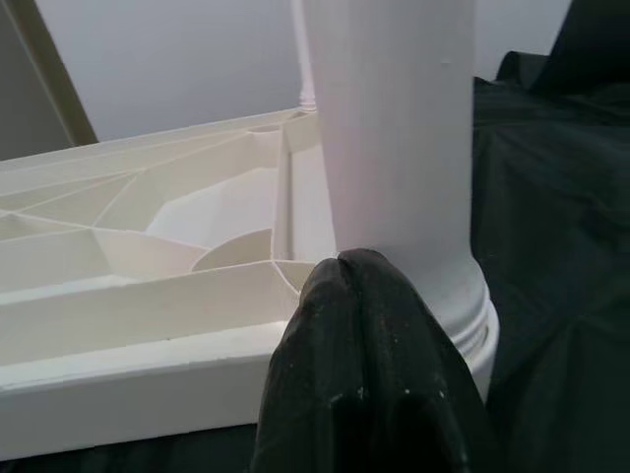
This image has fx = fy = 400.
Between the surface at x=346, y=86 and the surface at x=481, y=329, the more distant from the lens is the surface at x=481, y=329.
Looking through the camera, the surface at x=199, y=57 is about 49.7 centimetres away.
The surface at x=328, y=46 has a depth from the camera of 9.0 centimetres.
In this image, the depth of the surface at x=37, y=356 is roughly 13.2 centimetres.
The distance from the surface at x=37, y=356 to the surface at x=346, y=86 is 13.2 centimetres.
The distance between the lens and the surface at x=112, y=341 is 13.1 centimetres.
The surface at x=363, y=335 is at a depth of 6.3 centimetres.
